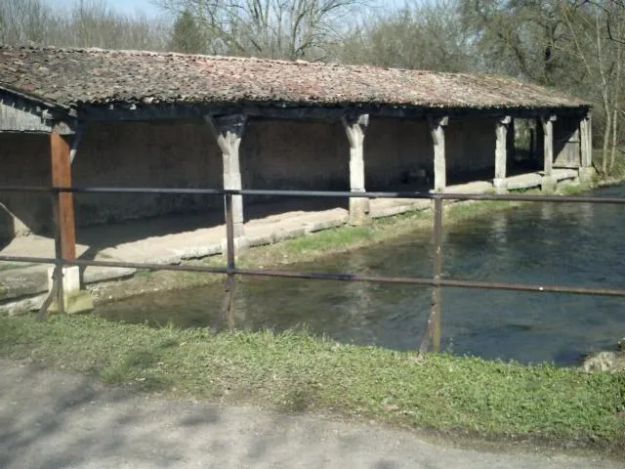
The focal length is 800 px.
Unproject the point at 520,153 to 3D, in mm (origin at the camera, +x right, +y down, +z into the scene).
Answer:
(8208, -3187, 31672)

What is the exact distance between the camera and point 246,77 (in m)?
15.6

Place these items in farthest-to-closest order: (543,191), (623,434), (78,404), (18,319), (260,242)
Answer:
(543,191) → (260,242) → (18,319) → (78,404) → (623,434)

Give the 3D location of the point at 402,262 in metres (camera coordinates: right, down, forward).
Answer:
(1.61, 0.50, 14.24)

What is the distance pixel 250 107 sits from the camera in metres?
14.3

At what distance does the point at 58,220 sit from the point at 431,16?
103 feet

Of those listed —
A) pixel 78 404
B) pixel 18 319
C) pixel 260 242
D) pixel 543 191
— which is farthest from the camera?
pixel 543 191

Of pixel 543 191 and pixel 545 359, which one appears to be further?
pixel 543 191

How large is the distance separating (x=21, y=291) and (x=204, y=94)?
4.56 m

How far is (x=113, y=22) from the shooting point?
122ft

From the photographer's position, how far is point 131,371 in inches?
208

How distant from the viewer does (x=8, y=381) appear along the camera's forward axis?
5.28 metres

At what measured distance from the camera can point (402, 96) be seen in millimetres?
18141

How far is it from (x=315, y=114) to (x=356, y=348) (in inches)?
418

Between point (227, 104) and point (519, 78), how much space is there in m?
23.9

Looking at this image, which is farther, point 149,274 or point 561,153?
point 561,153

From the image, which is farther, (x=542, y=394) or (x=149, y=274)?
(x=149, y=274)

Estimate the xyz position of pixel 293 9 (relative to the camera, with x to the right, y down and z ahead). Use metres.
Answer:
(-0.94, -11.13, 39.59)

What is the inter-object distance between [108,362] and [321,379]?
5.09ft

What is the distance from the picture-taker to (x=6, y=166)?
1400 centimetres

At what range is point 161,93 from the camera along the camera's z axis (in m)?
12.4

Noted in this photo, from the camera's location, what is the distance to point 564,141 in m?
28.5

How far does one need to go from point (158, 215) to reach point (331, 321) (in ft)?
26.3
